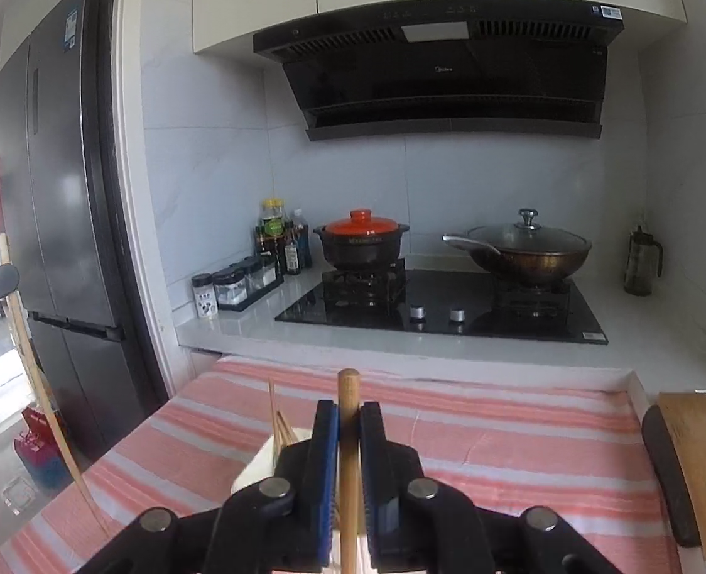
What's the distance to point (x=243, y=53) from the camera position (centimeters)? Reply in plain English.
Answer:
The z-distance from the camera to point (x=243, y=53) is 96.4 centimeters.
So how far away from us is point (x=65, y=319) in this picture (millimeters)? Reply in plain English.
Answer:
Measured from the camera, point (x=65, y=319) is 1055 millimeters away.
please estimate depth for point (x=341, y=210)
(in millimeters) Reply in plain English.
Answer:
In this image, the depth of point (x=341, y=210) is roughly 1283 millimeters.
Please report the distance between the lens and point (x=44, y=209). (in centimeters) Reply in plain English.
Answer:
The estimated depth of point (x=44, y=209) from the camera is 92.6 centimeters.
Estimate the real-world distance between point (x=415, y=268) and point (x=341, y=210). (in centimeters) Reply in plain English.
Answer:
From point (x=415, y=268) to point (x=341, y=210) it is 31.4 centimeters.
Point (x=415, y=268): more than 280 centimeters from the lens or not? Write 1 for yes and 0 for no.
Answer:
0
